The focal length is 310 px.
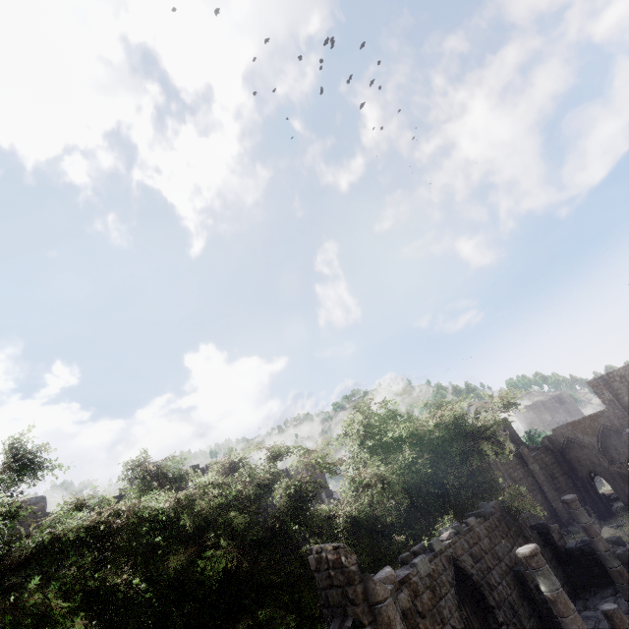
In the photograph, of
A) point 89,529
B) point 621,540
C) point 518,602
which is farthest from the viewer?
point 621,540

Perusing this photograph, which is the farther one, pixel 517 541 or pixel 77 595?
pixel 517 541

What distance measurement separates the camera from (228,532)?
9031mm

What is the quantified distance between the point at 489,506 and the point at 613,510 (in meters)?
39.5

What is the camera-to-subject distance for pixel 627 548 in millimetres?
14172

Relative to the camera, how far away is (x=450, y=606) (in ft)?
29.7

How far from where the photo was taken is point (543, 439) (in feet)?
132

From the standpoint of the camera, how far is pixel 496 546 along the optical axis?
12.4m

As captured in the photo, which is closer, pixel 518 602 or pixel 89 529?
pixel 89 529

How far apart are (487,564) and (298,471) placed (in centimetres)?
2153

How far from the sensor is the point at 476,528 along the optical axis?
12.3m

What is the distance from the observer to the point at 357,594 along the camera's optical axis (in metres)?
7.10

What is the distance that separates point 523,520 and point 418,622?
10.2 m

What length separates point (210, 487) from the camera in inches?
392

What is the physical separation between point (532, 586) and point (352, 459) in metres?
9.17

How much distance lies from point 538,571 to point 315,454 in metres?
6.94

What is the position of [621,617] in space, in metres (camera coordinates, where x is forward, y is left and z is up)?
(9.78, -9.55, -9.43)

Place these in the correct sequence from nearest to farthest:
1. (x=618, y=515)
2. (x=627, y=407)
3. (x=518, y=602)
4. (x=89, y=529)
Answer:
(x=89, y=529)
(x=518, y=602)
(x=618, y=515)
(x=627, y=407)

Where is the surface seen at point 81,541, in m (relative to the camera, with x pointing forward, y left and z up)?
(8.12, 6.03, -5.85)

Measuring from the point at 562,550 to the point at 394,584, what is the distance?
1294cm

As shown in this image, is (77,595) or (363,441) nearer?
(77,595)

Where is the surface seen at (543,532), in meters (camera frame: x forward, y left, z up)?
(15.71, -11.46, -10.87)

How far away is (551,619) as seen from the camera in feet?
36.8
